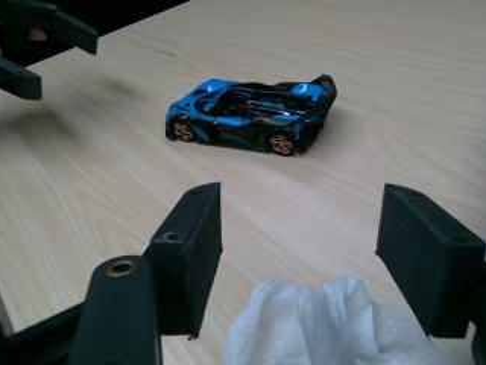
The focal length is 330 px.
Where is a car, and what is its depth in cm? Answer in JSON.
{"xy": [258, 117], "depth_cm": 24.9}
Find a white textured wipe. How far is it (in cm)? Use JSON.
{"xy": [301, 324], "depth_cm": 13.2}
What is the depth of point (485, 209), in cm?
19.0
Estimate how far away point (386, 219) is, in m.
0.096
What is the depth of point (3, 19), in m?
0.283
